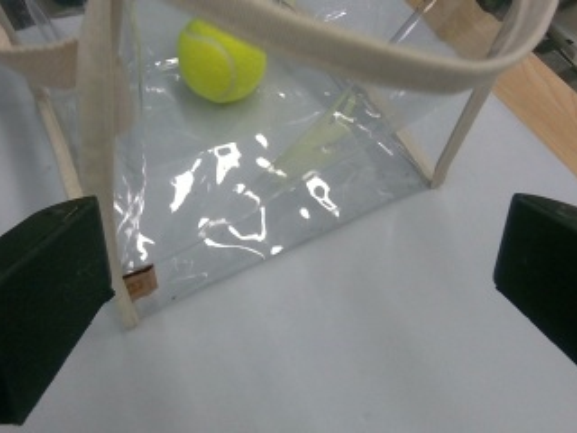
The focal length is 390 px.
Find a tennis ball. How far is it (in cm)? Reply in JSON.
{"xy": [222, 64], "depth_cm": 28.6}
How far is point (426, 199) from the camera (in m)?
0.298
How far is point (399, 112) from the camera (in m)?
0.330
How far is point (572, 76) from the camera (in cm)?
124.5
